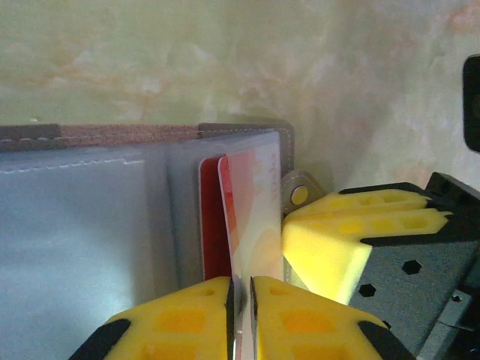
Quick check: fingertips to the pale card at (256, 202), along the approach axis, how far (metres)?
0.023 metres
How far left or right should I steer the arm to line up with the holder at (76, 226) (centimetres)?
Left: 4.8 centimetres
